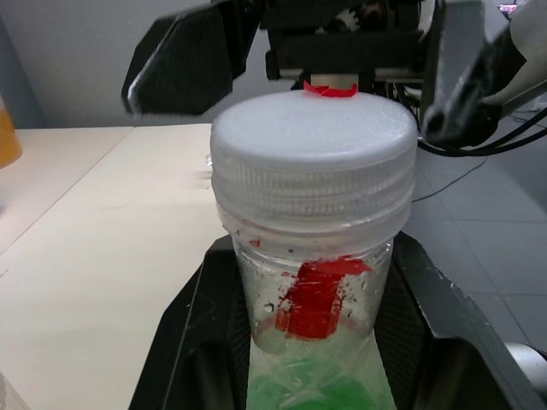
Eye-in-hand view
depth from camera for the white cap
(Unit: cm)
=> 5.6
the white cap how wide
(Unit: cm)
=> 3.5
